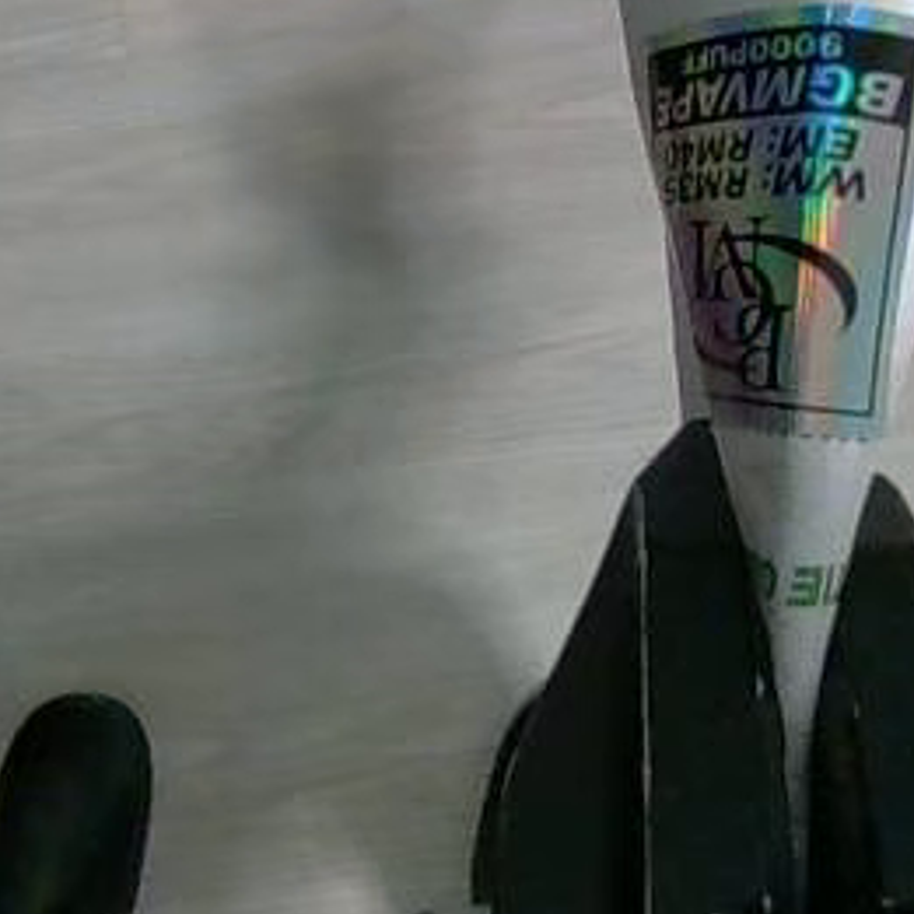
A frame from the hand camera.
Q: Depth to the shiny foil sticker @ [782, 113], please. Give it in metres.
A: 0.071 metres
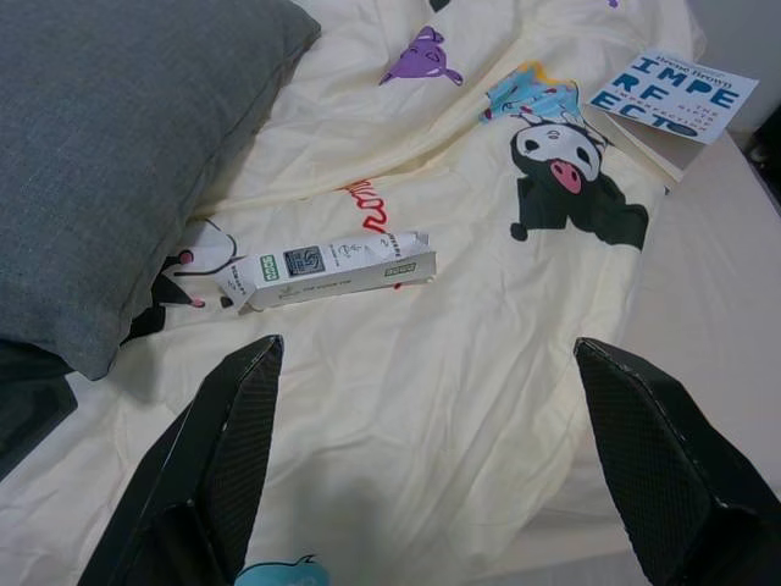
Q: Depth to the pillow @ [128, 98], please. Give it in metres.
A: 0.289 metres
